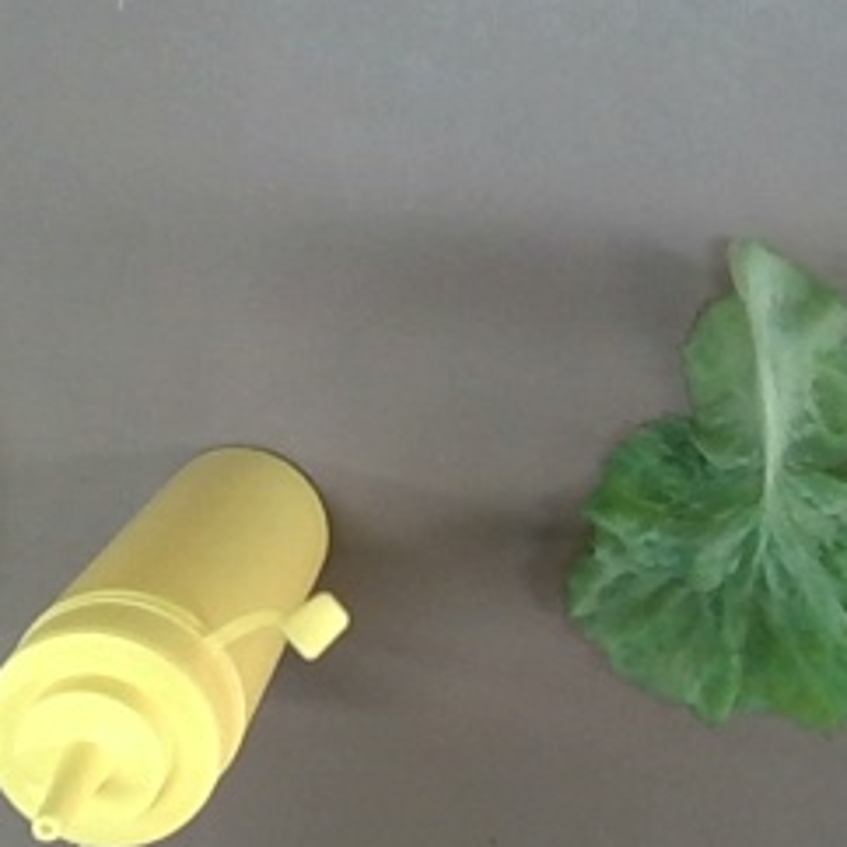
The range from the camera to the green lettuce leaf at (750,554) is 45.9 centimetres.
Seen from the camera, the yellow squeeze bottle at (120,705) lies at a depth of 32.7 centimetres.
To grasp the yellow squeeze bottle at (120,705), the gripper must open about 6.1 centimetres.
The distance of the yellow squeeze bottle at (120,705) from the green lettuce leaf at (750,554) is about 22.5 centimetres.
